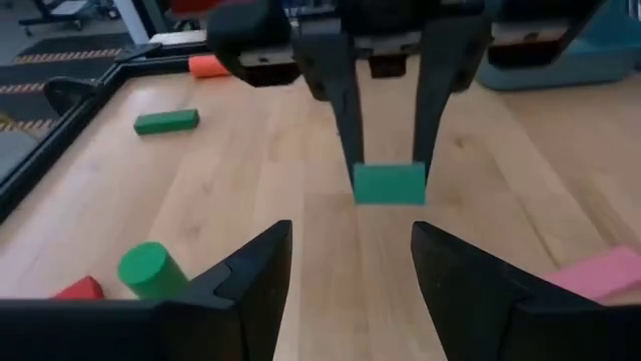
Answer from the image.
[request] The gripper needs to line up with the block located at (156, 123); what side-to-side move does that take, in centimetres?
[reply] 21.6 centimeters to the left
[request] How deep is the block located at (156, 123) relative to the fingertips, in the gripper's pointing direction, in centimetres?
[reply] 30.2 centimeters
